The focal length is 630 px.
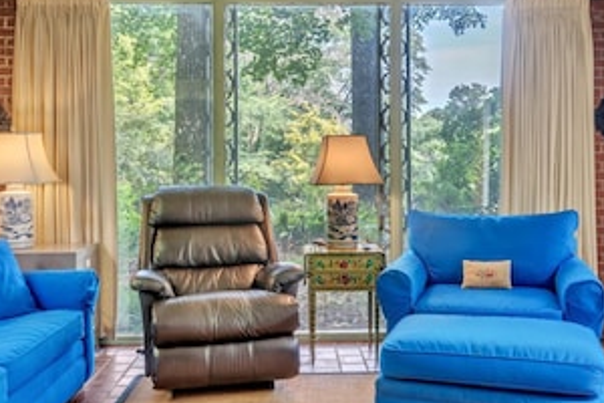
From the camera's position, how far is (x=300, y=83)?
4419 millimetres

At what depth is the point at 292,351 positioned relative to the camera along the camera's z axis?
343 cm

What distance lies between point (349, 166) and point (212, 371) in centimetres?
143

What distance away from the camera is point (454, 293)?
337cm

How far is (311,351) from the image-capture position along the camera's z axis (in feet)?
13.5

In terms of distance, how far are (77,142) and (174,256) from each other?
112cm

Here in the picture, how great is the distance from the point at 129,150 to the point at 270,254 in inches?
52.0

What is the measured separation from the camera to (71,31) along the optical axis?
4.21m

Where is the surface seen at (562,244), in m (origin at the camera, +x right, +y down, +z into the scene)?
(1.45, 0.24, 3.49)

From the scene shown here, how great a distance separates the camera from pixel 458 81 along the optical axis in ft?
14.6

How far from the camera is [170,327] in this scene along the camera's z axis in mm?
3279

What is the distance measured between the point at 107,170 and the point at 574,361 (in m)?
3.07

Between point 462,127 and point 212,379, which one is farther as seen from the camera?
point 462,127

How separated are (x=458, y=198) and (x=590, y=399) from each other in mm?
2093

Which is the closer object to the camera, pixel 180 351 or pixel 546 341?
pixel 546 341

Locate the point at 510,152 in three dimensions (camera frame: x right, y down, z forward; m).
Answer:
(1.43, -0.34, 4.29)

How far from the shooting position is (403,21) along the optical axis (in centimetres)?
441

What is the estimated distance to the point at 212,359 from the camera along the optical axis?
11.0 ft

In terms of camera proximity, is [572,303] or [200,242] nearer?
[572,303]

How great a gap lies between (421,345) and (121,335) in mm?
2480

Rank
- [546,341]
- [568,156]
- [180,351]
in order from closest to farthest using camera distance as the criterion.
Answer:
1. [546,341]
2. [180,351]
3. [568,156]

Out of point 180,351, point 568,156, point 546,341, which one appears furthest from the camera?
point 568,156

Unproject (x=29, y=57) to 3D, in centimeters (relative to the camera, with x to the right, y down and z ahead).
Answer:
(-180, -96, 422)
